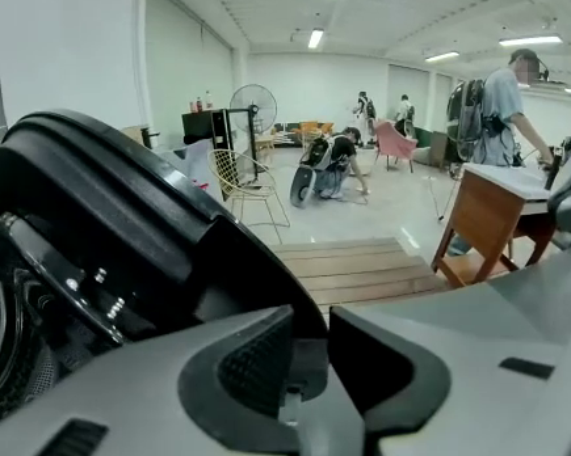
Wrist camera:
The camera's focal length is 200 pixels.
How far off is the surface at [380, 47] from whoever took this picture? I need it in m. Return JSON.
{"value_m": 3.67}

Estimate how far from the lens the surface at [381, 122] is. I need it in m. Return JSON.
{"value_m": 2.81}

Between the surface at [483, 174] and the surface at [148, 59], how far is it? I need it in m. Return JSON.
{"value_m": 2.79}

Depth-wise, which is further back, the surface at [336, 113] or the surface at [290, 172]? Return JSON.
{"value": "surface at [336, 113]"}

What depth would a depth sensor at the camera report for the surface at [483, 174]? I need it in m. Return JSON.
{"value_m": 0.64}

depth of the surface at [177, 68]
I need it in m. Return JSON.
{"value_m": 1.89}

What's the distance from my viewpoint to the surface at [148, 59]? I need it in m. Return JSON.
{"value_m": 1.37}

